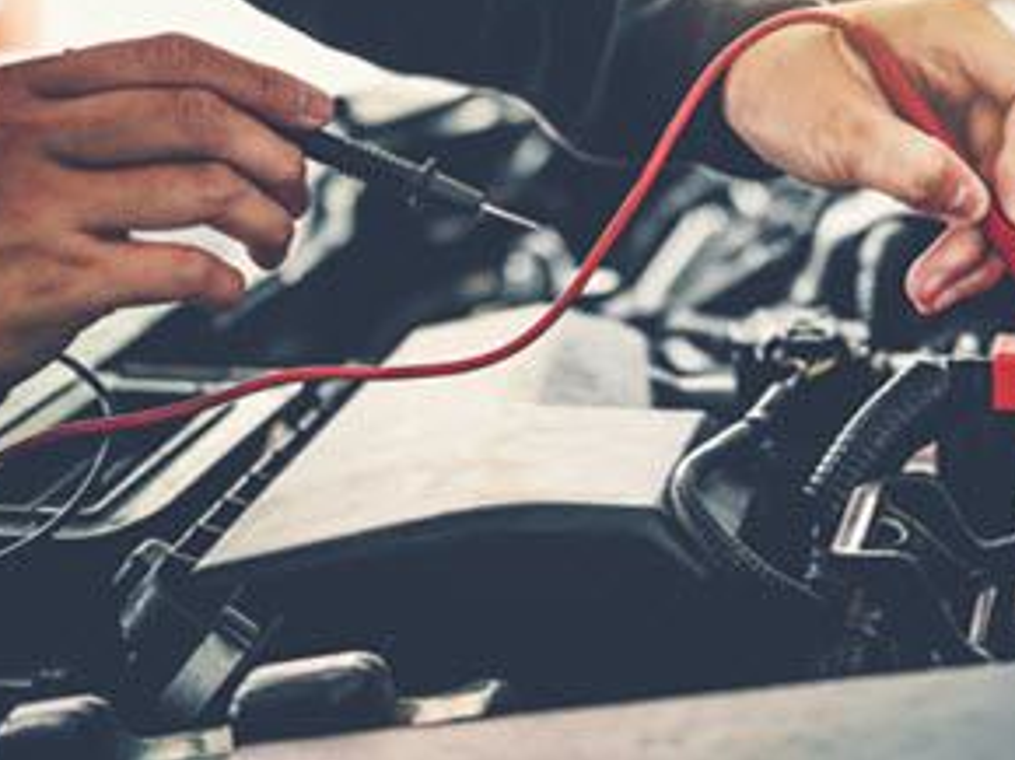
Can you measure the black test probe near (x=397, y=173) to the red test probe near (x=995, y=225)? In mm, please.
187 millimetres

